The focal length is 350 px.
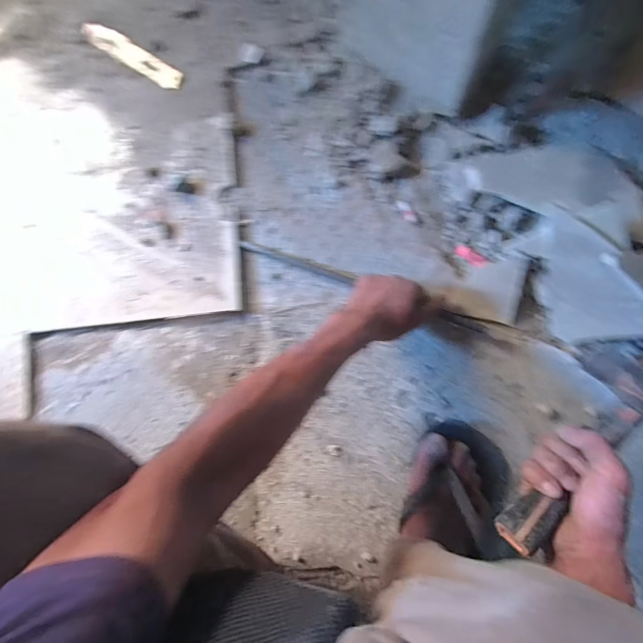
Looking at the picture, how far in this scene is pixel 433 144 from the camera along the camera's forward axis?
522 mm

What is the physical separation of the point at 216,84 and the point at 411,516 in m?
0.70

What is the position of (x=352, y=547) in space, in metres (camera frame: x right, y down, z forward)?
(0.044, 0.322, 0.505)

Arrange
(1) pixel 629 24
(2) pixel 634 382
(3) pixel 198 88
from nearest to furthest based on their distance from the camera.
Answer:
(2) pixel 634 382, (1) pixel 629 24, (3) pixel 198 88

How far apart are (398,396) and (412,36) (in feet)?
1.52

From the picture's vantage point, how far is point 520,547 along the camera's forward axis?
31.7 centimetres

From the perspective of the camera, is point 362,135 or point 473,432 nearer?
point 473,432

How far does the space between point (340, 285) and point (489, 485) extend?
1.093 feet

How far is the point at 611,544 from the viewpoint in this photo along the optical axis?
30.0cm

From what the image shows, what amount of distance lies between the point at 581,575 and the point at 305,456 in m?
0.33

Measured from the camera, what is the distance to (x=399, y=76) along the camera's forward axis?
0.50 m

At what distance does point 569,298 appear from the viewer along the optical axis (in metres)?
0.46

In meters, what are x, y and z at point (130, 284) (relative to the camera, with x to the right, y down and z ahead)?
(-0.308, -0.059, 0.572)

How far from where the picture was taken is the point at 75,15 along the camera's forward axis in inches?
23.76

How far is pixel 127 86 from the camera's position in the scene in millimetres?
588

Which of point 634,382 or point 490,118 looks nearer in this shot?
point 634,382

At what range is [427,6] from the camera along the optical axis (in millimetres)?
390

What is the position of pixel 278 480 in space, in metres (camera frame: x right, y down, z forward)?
(-0.065, 0.238, 0.530)

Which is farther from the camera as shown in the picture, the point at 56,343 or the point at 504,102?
the point at 56,343

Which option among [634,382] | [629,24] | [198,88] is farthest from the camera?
[198,88]

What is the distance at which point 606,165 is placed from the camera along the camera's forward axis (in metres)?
0.47

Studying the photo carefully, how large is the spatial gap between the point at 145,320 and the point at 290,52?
1.571 feet

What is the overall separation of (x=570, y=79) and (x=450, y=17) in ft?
0.78
